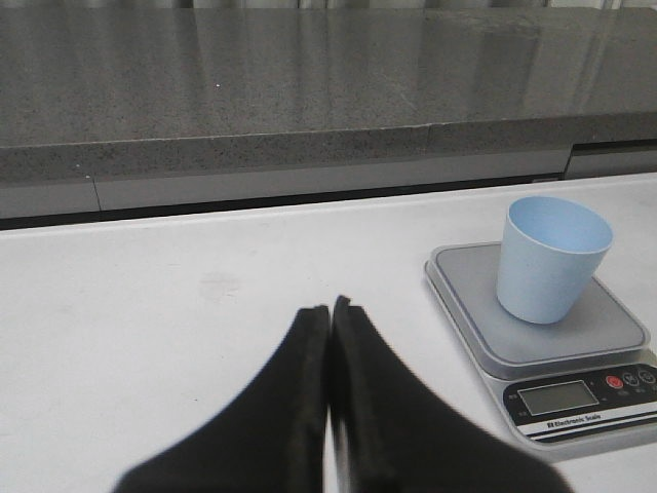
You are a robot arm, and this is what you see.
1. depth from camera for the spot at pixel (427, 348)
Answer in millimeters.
It's about 427mm away.
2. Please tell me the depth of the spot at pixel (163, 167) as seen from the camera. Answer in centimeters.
Close to 53.9cm.
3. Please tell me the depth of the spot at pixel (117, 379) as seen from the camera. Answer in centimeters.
Somewhere near 38.9cm.
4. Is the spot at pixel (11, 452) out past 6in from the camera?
Yes.
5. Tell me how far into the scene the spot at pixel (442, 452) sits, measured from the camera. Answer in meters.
It's roughly 0.061m from the lens.
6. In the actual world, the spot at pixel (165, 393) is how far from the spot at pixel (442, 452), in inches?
Approximately 14.2in.
